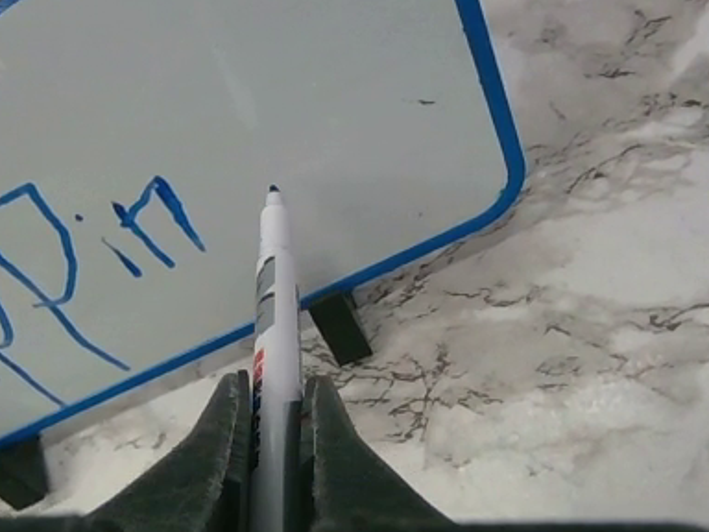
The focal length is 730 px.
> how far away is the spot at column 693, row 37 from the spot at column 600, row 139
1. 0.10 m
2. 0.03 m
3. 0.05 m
3. 0.05 m
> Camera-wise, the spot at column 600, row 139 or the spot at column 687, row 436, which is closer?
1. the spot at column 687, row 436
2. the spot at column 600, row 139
1. the spot at column 687, row 436
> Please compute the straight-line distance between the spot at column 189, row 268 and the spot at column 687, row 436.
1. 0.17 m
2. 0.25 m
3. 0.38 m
1. 0.17 m
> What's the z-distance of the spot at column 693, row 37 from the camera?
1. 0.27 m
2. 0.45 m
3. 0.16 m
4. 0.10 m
1. 0.27 m
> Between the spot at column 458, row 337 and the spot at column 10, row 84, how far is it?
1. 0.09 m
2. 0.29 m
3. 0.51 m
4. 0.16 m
4. 0.16 m
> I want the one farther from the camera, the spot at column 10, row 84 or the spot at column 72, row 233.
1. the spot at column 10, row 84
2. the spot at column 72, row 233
2. the spot at column 72, row 233
